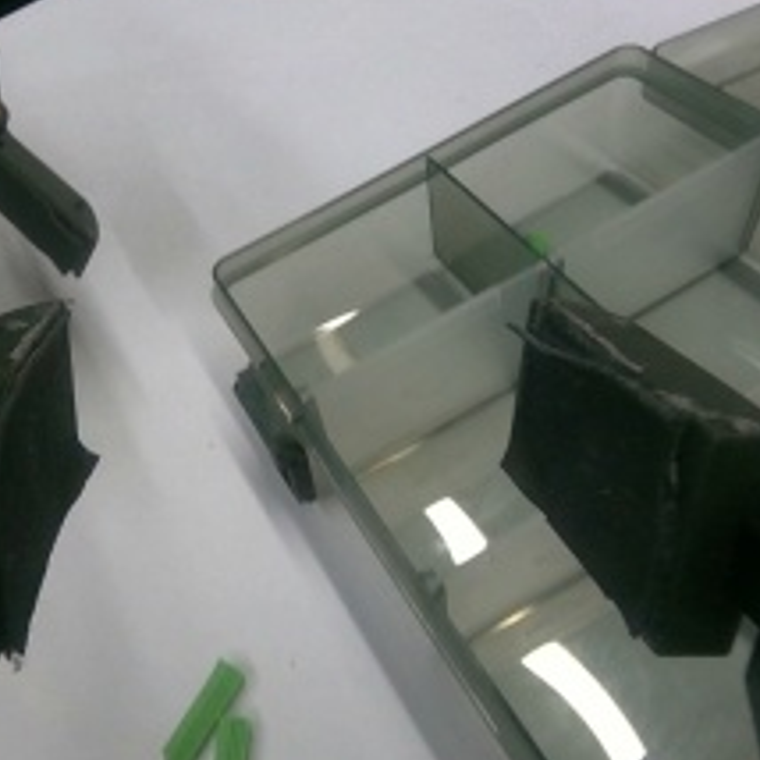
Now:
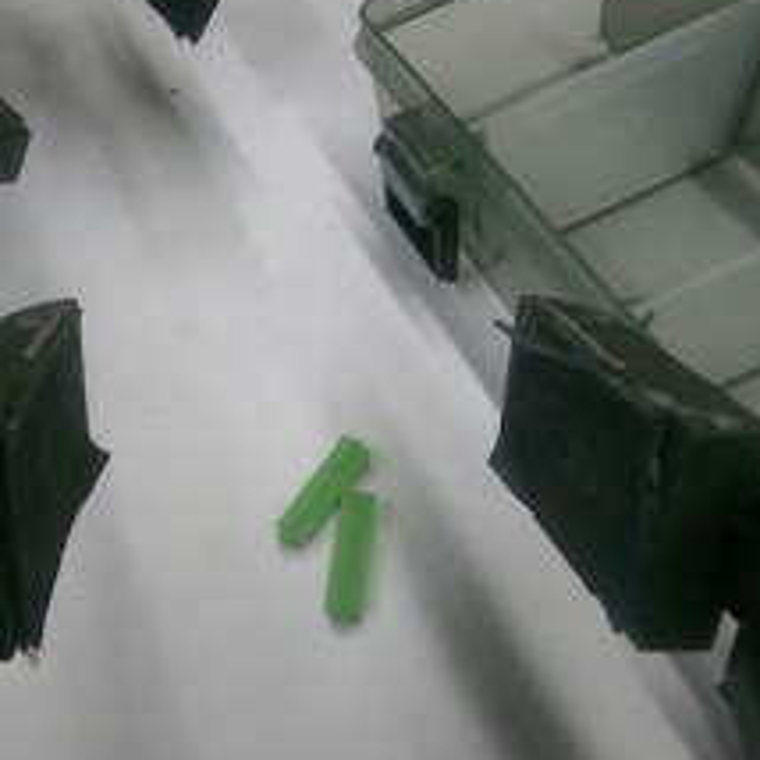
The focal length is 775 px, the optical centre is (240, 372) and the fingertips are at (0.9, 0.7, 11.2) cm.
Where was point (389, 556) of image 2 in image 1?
out of view
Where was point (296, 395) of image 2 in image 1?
[179, 616]
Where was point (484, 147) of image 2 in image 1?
[314, 412]
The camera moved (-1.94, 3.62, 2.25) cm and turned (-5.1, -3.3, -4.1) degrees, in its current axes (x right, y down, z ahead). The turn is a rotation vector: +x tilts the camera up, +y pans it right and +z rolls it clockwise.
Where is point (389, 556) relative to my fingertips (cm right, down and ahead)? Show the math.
In image 1: out of view, so can't triangulate
Estimated depth ≈ 14.5 cm
Right of the camera = (x - centre x) · depth / focal length = (389 - 240) · 14.5 / 775 = 2.8 cm
Down from the camera = (y - centre y) · depth / focal length = (556 - 372) · 14.5 / 775 = 3.4 cm
Offset = (right, down, depth) - fingertips = (2.8, 3.4, 14.5) - (0.9, 0.7, 11.2) = (1.9, 2.7, 3.3) cm
Between the fingers? no
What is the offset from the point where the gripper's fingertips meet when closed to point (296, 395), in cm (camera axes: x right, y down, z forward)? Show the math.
In image 1: (179, 616)
Lens distortion: small
With the camera's turn undone = (179, 616) rotated by (5.1, 3.3, 4.1) degrees = (210, 538)
Parallax in y = 538 - 395 = 143 px
Pixels from centre = 538 - 372 = 166 px
Depth = (focal length · move down - pixels from centre · move ahead) / parallax = (775 · 3.62 - 166 · 2.25) / 143 = (2805.5 - 373.5) / 143 = 2432 / 143 = 17.0 cm
Right of the camera = (x - centre x) · depth / focal length = (296 - 240) · 17.0 / 775 = 1.2 cm
Down from the camera = (y - centre y) · depth / focal length = (395 - 372) · 17.0 / 775 = 0.5 cm
Offset = (right, down, depth) - fingertips = (1.2, 0.5, 17.0) - (0.9, 0.7, 11.2) = (0.3, -0.2, 5.8) cm
Between the fingers? no
